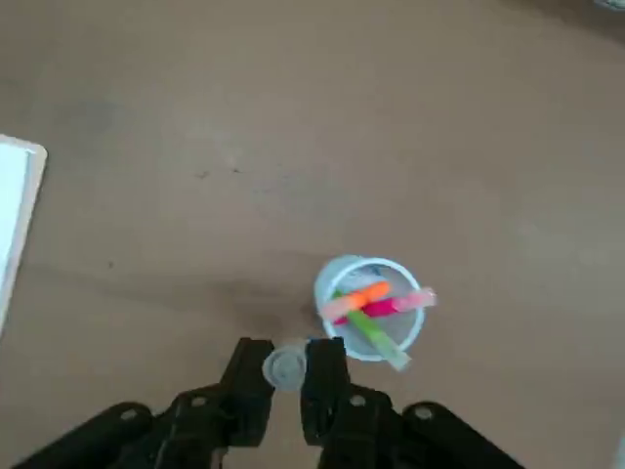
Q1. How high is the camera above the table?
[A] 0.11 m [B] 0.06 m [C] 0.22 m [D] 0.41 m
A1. D

